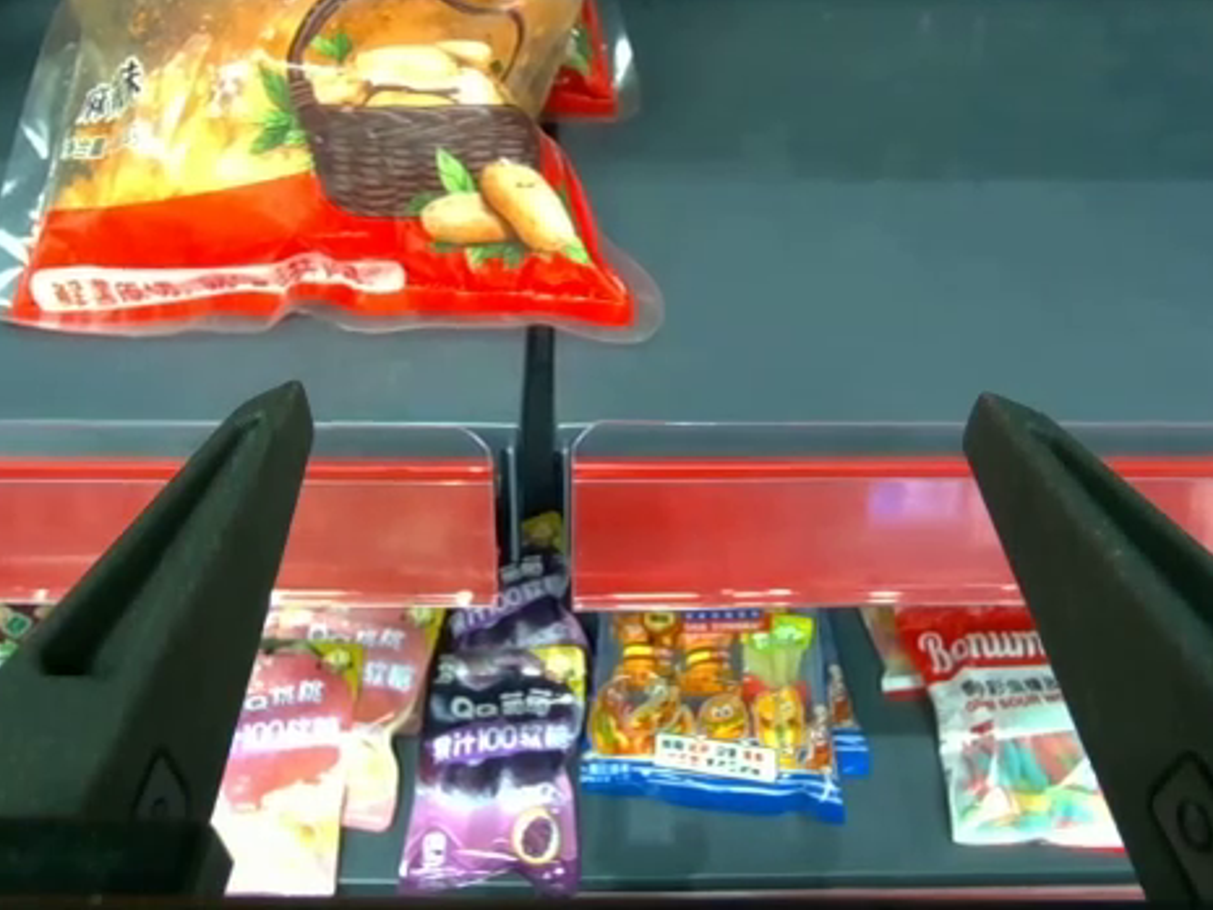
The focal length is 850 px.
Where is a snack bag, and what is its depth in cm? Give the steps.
Location: (713, 705)
Edge pixels: (596, 694), (829, 718)
Size in pixels = sqrt((829 - 596)**2 + (718 - 694)**2) = 234 px
Actual size ~ 15.5 cm
Depth = focal length * actual size / size in pixels = 850 * 15.5 / 234 = 56.3 cm
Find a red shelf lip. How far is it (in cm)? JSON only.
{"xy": [700, 530], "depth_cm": 21.6}
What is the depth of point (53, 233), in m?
0.257
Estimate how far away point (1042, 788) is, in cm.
53.1
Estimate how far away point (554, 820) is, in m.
0.528
